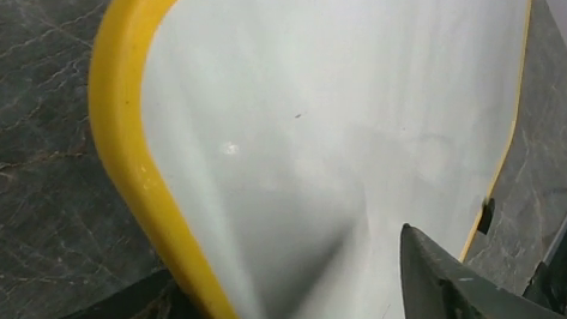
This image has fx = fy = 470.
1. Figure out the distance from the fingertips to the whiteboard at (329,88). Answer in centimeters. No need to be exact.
5
